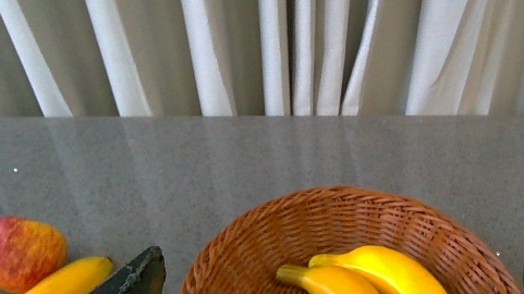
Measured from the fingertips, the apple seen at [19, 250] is 14 in away.
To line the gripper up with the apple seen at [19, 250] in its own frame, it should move 10 in to the left and 7 in down.
